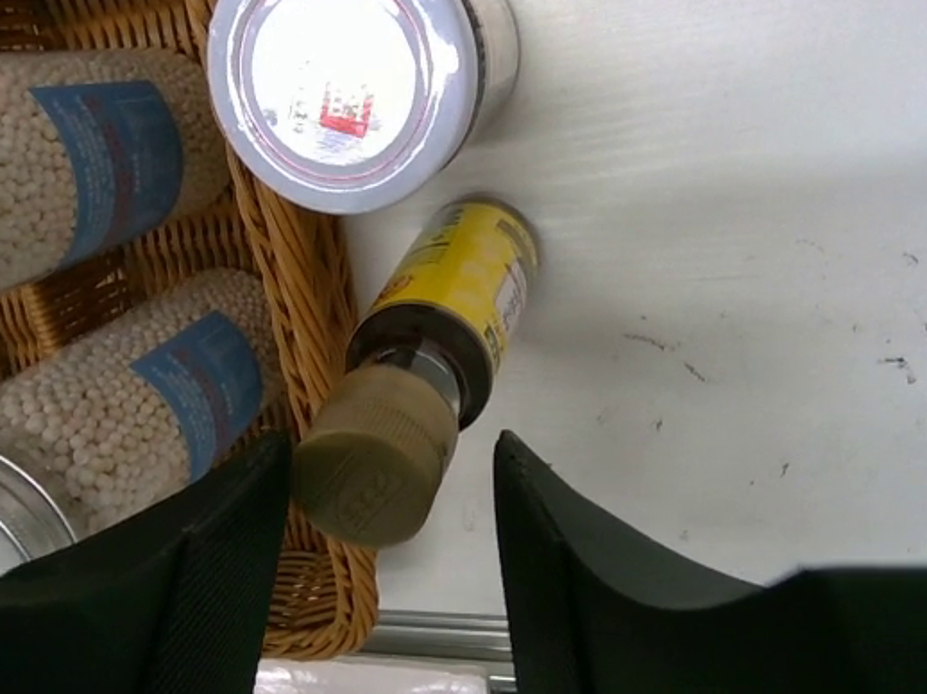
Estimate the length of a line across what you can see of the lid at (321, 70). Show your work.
Actual span ≈ 6.2 cm
Opposite edges: (208, 70), (478, 70)
Span in the image = 478 - 208 = 270 px
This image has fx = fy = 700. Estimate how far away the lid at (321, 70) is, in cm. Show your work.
Distance from the camera = focal length · actual span / span in the image = 700 · 6.2 / 270 = 16.1 cm
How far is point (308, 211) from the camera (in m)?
0.220
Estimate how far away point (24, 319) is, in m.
0.317
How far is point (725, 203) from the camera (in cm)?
23.5
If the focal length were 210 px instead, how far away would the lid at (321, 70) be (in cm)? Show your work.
Distance from the camera = focal length · actual span / span in the image = 210 · 6.2 / 270 = 4.8 cm
